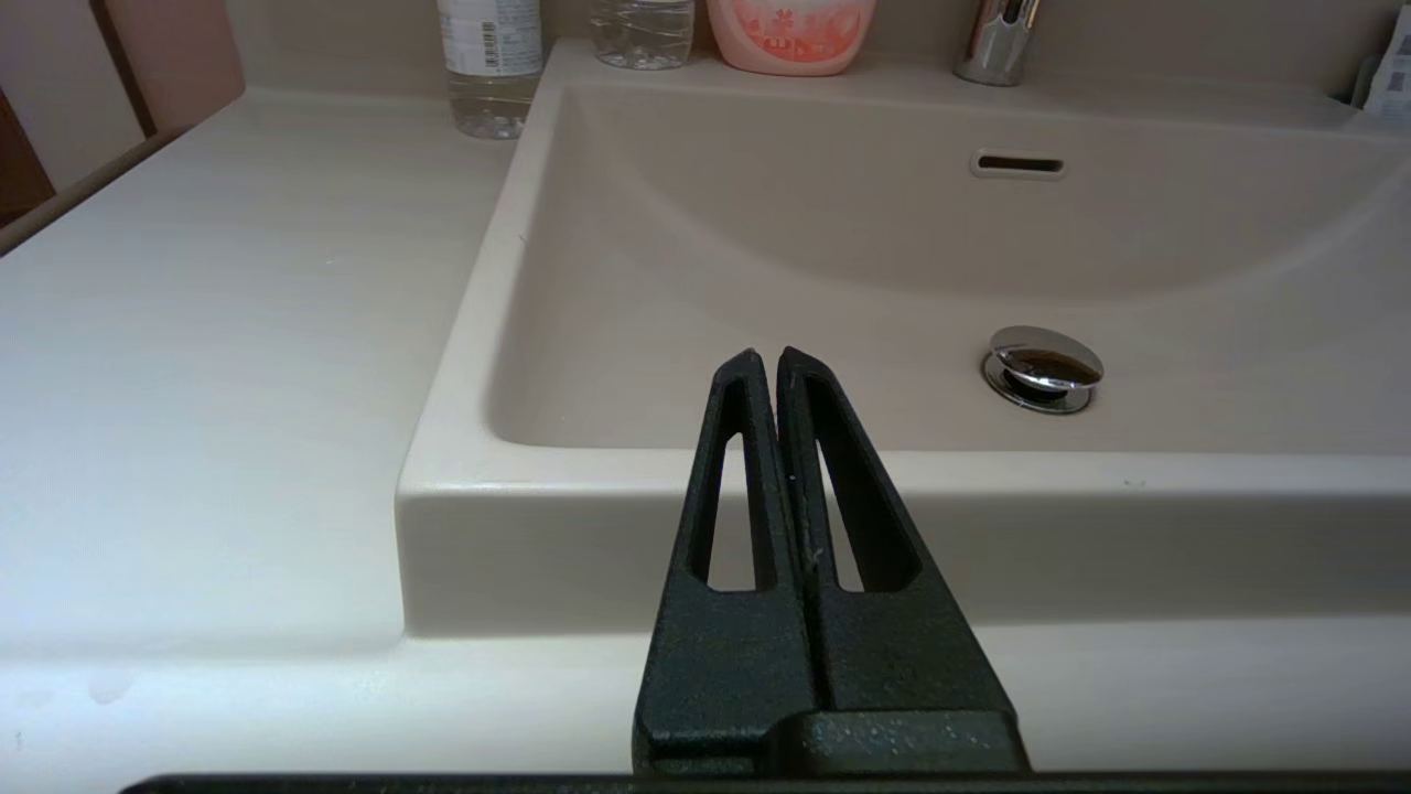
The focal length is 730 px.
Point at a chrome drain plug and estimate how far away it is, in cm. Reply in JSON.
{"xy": [1041, 367], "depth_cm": 41.0}
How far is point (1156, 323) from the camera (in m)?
0.470
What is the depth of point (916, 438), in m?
0.377
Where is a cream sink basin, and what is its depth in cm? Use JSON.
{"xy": [742, 211], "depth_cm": 45.1}
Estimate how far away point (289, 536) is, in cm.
22.3
